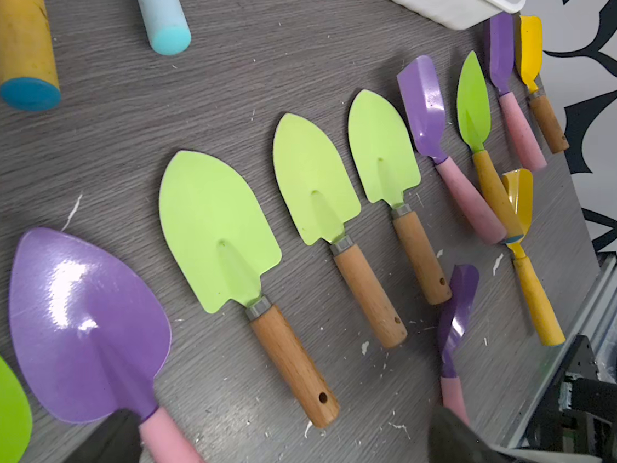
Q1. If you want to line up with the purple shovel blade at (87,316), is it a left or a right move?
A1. Left.

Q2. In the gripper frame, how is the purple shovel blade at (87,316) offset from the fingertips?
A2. 100 mm to the left; 41 mm down; 91 mm forward.

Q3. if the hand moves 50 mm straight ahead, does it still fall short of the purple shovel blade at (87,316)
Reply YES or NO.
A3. YES.

